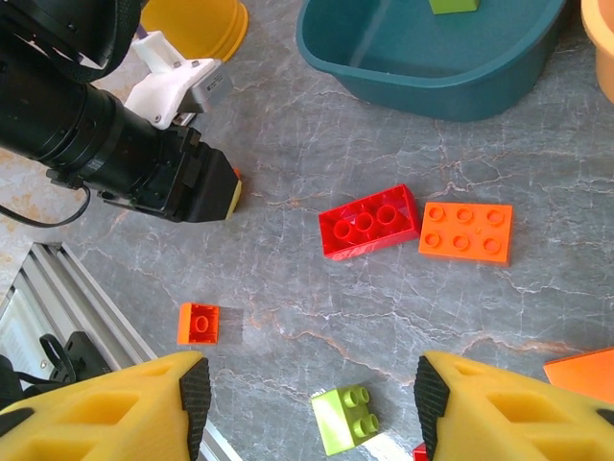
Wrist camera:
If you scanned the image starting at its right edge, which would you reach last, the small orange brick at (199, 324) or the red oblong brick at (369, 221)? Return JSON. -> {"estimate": "the small orange brick"}
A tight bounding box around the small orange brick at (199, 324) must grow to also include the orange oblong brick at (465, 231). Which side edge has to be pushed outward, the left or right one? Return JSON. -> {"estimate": "right"}
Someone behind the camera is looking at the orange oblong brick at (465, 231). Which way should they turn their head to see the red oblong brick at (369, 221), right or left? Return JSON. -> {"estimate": "left"}
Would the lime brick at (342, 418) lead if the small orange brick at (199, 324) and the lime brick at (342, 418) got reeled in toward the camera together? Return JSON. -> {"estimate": "yes"}
